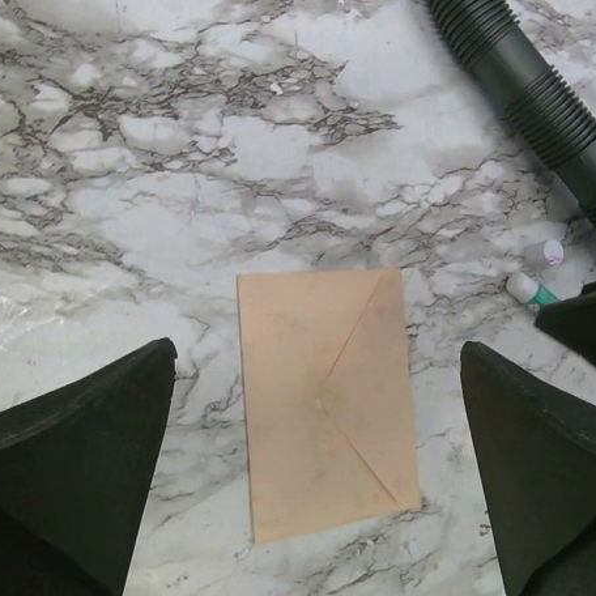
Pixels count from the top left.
How far is the small green-labelled glue stick at x=523, y=288 laterally from where the fingertips are, in cm? No need to be exact.
right: 14 cm

How far should the end effector advance along its axis to be level with the small green-labelled glue stick at x=523, y=288, in cm? No need to be exact.
16 cm

How far forward along the gripper's pointing direction does the small kraft-brown paper envelope at x=326, y=344 sit relative to the gripper's fingertips, in cm? No need to be exact.
10 cm

